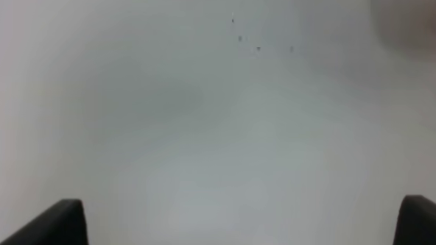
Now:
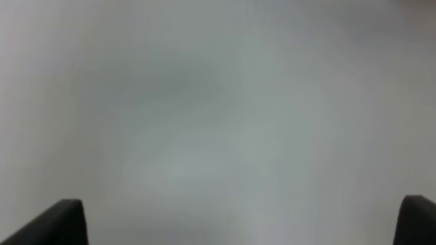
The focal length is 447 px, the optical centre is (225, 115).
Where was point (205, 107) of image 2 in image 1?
[211, 156]
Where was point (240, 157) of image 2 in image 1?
[246, 206]
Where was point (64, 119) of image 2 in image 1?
[73, 172]
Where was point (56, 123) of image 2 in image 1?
[65, 176]
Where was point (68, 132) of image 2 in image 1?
[77, 184]
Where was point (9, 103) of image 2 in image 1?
[20, 157]
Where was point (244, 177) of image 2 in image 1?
[250, 227]
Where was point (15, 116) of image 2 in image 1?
[26, 170]
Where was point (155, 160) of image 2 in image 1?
[163, 212]
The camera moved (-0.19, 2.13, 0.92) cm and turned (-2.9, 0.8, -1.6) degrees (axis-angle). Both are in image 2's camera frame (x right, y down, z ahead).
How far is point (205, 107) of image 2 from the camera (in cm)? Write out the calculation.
Same point in image 1: (211, 156)
Lens distortion: small
With the camera's turn undone = (211, 156) rotated by (2.9, -0.8, 1.6) degrees = (204, 133)
Parallax in y = 133 − 107 = 26 px
Pixels from centre = 133 − 115 = 18 px
Depth = (focal length × move down − pixels from centre × move ahead) / parallax = (447 × 2.13 − 18 × 0.92) / 26 = (952.11 − 16.56) / 26 = 935.55 / 26 = 36.0 cm
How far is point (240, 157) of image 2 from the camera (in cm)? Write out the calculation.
Same point in image 1: (246, 206)
Lens distortion: small
With the camera's turn undone = (246, 206) rotated by (2.9, -0.8, 1.6) degrees = (237, 183)
Parallax in y = 183 − 157 = 26 px
Pixels from centre = 183 − 115 = 68 px
Depth = (focal length × move down − pixels from centre × move ahead) / parallax = (447 × 2.13 − 68 × 0.92) / 26 = (952.11 − 62.56) / 26 = 889.55 / 26 = 34.2 cm
